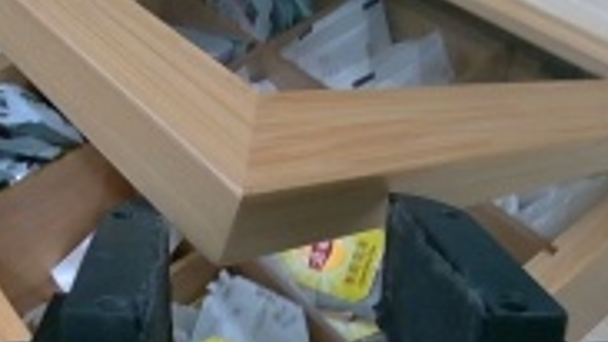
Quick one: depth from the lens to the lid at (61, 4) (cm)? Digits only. 11.6
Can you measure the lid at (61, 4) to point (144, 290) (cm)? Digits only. 6.7
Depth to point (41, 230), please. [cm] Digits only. 26.6
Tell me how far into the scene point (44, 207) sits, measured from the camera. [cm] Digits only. 26.1
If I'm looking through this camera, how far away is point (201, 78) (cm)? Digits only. 10.1
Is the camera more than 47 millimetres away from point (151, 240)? yes
